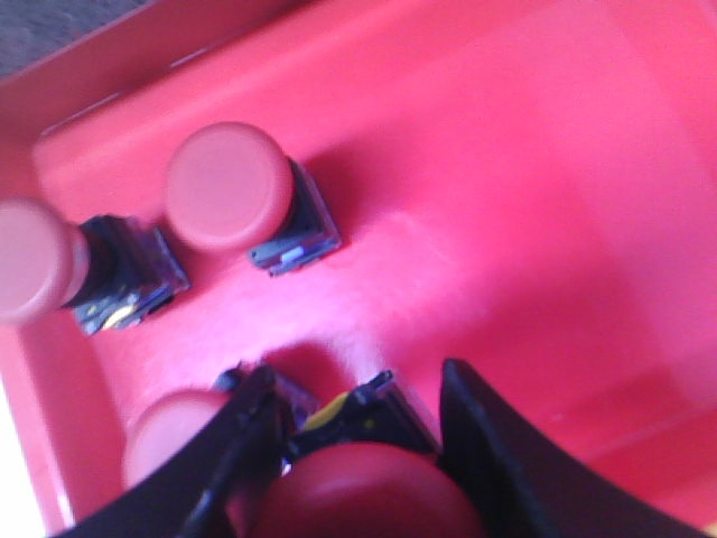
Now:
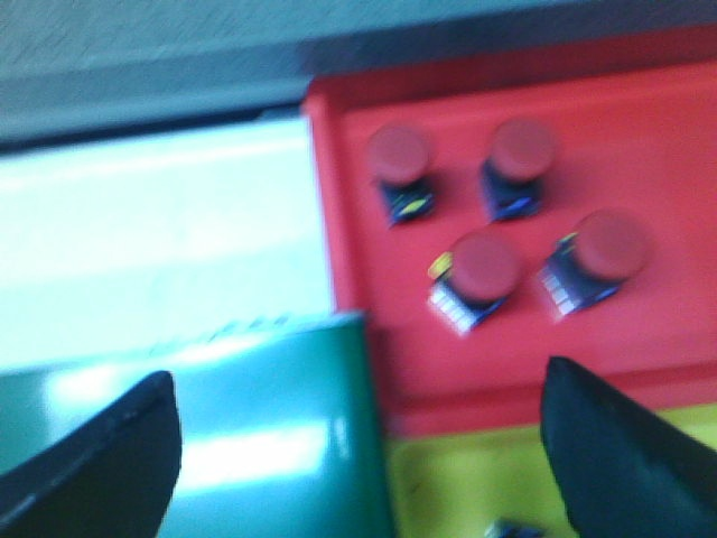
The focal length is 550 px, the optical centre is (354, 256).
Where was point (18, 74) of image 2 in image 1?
out of view
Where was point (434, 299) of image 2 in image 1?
hidden
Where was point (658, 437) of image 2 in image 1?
on the gripper
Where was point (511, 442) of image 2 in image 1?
out of view
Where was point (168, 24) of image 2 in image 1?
out of view
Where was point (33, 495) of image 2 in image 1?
on the gripper
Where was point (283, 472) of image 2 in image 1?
out of view
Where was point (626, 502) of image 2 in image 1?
on the gripper
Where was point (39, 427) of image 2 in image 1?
out of view
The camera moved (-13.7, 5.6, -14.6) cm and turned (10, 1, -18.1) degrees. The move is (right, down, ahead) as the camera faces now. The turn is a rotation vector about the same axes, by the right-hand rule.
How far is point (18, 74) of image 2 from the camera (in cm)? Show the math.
Same point in image 1: out of view, so can't triangulate
Estimated depth: about 32.1 cm
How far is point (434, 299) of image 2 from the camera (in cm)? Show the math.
Same point in image 1: hidden, so can't triangulate
Estimated depth: about 35.5 cm
